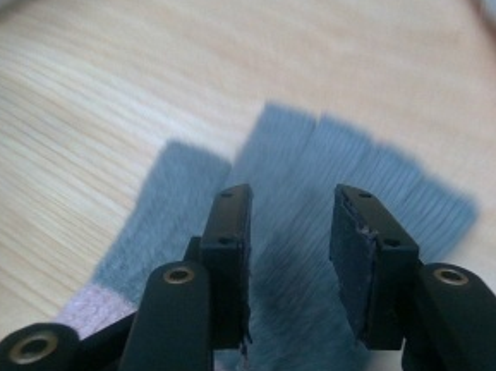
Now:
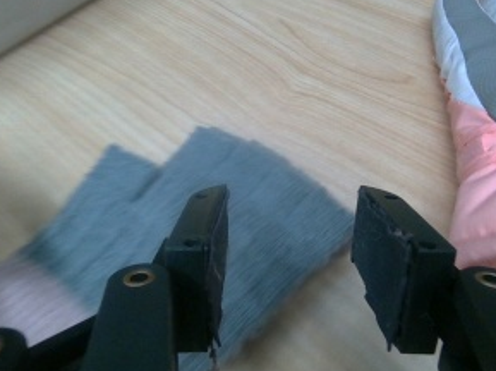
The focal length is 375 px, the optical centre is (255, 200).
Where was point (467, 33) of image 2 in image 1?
out of view
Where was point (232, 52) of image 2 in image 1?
[252, 19]
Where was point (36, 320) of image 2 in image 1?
hidden
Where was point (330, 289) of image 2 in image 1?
hidden
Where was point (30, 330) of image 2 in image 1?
out of view
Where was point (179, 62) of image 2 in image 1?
[192, 34]
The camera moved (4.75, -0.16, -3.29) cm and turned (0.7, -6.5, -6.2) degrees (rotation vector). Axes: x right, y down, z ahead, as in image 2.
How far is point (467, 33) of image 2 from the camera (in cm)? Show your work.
Same point in image 1: out of view, so can't triangulate
Depth by eye ≈ 19.2 cm
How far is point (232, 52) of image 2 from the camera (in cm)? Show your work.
Same point in image 1: (252, 19)
Lens distortion: small
With the camera's turn undone = (252, 19) rotated by (-0.7, 6.5, 6.2) degrees = (314, 26)
Shift in x = 314 − 232 = 82 px
Pixels from centre = 314 − 255 = 59 px
Depth = (focal length × move right − pixels from centre × move ahead) / shift = (375 × 4.75 − 59 × (-3.29)) / 82 = (1781.25 − (-194.11)) / 82 = 1975.36 / 82 = 24.1 cm
